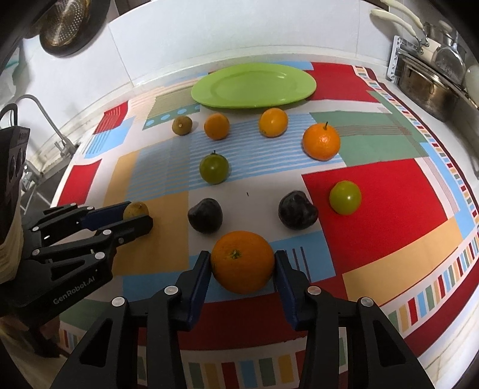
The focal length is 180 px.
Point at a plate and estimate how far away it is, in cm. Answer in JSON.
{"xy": [245, 85], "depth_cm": 28.5}
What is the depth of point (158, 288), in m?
0.13
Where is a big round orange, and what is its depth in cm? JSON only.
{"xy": [242, 255], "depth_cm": 10.1}
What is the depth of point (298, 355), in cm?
9.4
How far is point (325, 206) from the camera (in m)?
0.15
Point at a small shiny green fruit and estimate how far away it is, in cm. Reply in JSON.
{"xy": [345, 196], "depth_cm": 13.2}
